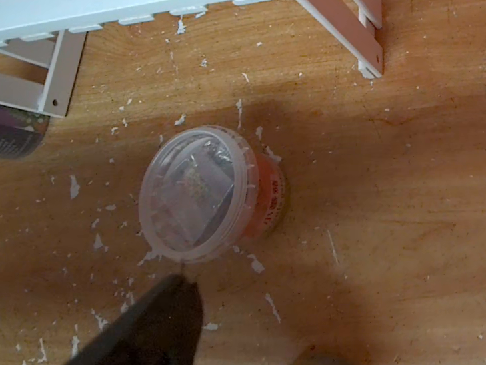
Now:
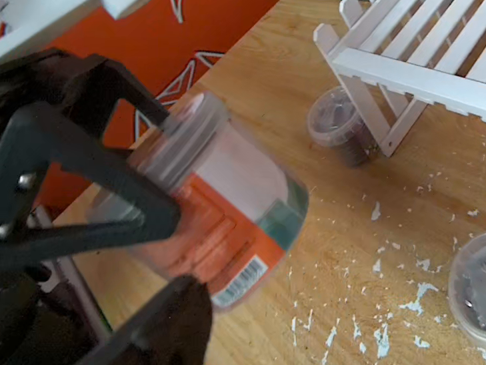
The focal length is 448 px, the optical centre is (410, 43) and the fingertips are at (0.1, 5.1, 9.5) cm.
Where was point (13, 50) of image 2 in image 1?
out of view
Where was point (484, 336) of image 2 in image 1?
[195, 251]
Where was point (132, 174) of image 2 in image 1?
out of view
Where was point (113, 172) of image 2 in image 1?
out of view
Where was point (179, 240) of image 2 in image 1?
out of view
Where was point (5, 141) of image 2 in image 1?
out of view
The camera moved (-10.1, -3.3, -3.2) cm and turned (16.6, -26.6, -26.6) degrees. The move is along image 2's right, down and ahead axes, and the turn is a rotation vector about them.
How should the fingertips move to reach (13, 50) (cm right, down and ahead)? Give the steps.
In image 1: out of view, so can't triangulate
Estimated depth ≈ 21.1 cm
Right of the camera = (x - centre x) · depth / focal length = (13 - 410) · 21.1 / 448 = -18.7 cm
Down from the camera = (y - centre y) · depth / focal length = (50 - 43) · 21.1 / 448 = 0.3 cm
Offset = (right, down, depth) - fingertips = (-18.7, 0.3, 21.1) - (0.1, 5.1, 9.5) = (-18.8, -4.8, 11.6) cm
Between the fingers? no
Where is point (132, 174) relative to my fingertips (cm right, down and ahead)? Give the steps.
In image 1: out of view, so can't triangulate
Estimated depth ≈ 21.1 cm
Right of the camera ≈ -13.1 cm
Down from the camera ≈ 5.8 cm
Offset = (right, down, depth) - fingertips = (-13.1, 5.8, 21.1) - (0.1, 5.1, 9.5) = (-13.2, 0.7, 11.6) cm
Between the fingers? no
